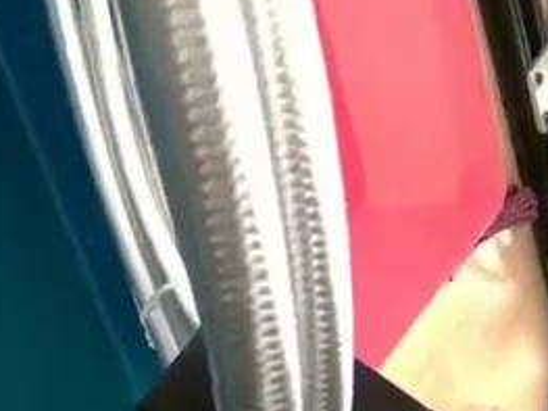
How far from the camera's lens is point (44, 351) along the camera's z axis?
198 millimetres

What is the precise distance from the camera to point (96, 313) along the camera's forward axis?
0.706ft

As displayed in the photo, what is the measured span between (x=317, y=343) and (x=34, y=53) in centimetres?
15.6

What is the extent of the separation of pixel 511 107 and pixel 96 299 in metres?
0.42

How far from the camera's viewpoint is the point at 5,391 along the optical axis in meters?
0.19

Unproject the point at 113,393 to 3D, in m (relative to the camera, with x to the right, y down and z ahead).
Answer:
(-0.053, 0.062, 0.218)

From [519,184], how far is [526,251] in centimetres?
5.3

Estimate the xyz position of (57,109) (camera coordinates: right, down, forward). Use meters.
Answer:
(-0.064, -0.028, 0.194)

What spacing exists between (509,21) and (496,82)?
0.147 ft

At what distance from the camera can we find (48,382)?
0.652 ft

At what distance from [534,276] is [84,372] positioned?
0.45m

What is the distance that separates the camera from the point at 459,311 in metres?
0.45

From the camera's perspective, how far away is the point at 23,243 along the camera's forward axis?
0.637 ft

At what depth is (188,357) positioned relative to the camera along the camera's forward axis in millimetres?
91

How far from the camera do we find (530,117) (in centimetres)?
54.6

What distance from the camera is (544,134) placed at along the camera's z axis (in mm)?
551

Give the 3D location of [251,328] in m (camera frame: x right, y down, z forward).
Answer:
(-0.002, 0.011, 0.061)
